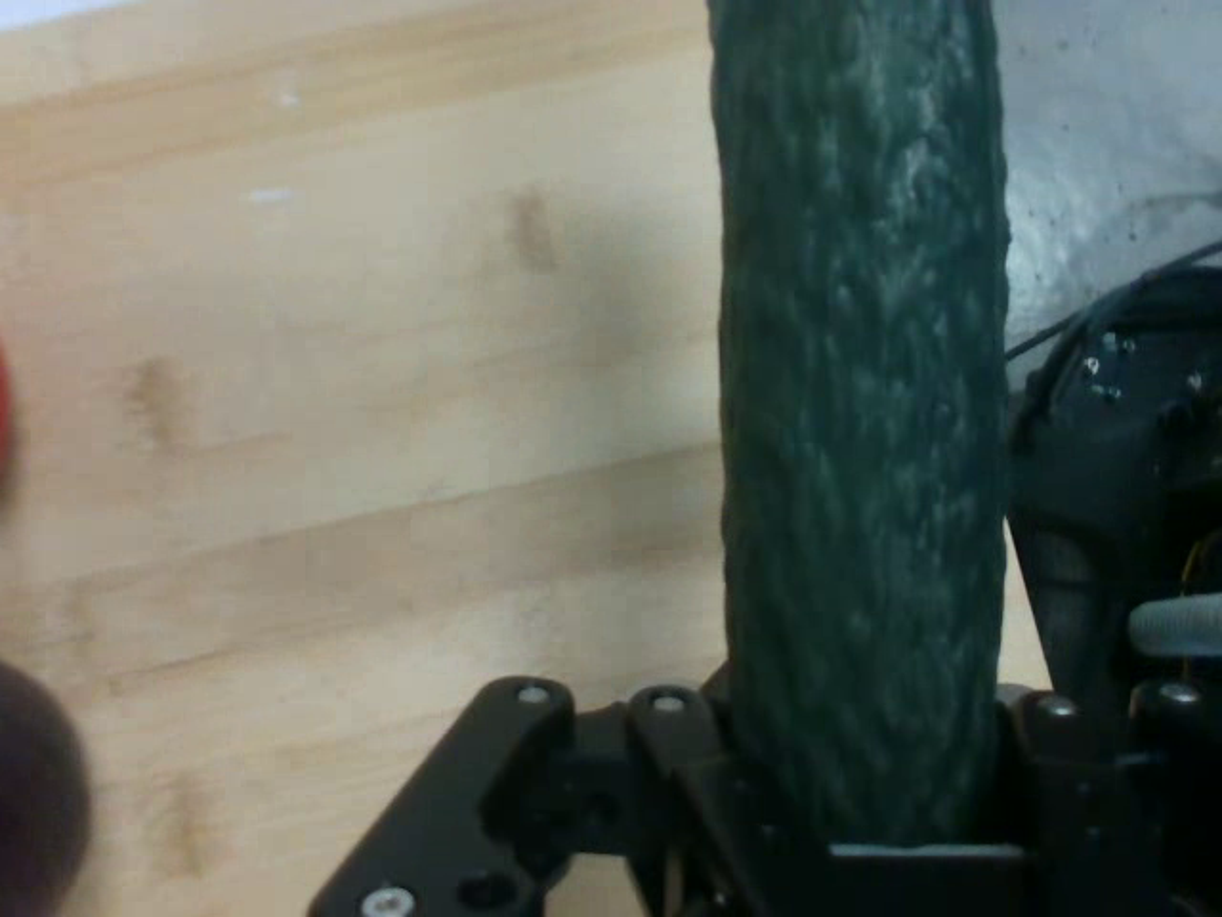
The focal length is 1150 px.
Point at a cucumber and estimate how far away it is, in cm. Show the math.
Pixel: (854, 106)
Endpoints: (722, 424), (1002, 418)
Span in the image = √((1002 - 722)² + (424 - 418)²) = 280 px
True span ≈ 3.0 cm
Depth = focal length · true span / span in the image = 1150 · 3.0 / 280 = 12.3 cm
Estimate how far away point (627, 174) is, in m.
0.279
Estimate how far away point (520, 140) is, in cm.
28.1
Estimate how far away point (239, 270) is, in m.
0.278
